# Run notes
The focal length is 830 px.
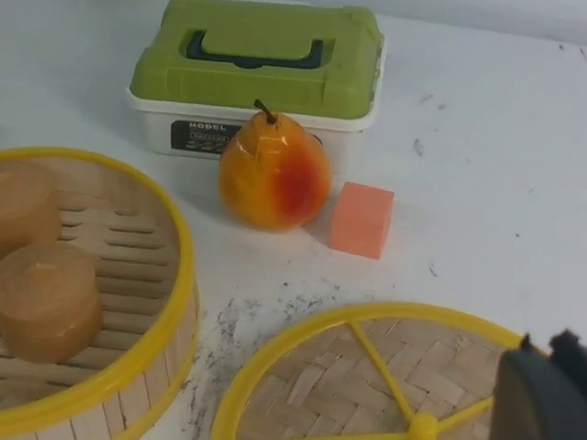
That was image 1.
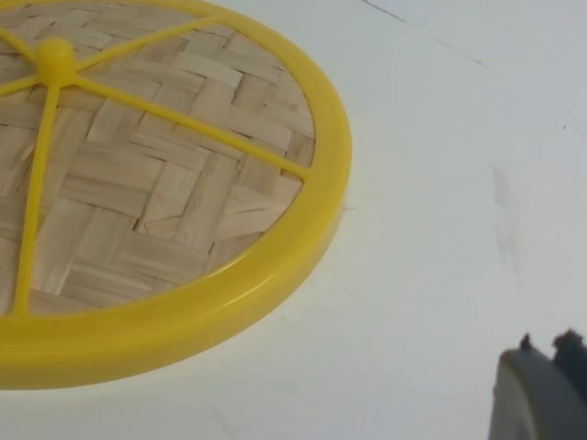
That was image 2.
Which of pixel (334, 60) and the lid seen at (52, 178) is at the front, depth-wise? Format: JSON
{"value": "lid seen at (52, 178)"}
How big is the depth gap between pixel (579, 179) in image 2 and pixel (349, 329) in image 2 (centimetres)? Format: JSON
{"value_cm": 6.1}
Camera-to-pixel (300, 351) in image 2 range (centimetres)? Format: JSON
{"value_cm": 26.9}
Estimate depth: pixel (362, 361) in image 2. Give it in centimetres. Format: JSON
{"value_cm": 26.8}
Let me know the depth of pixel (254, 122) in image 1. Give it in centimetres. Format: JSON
{"value_cm": 56.4}
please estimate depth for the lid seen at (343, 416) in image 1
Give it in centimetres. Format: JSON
{"value_cm": 45.5}
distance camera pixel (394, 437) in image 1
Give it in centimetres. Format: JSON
{"value_cm": 43.9}
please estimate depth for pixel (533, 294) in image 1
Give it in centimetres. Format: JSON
{"value_cm": 56.8}
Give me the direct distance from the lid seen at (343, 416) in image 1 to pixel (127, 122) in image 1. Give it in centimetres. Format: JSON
{"value_cm": 37.4}
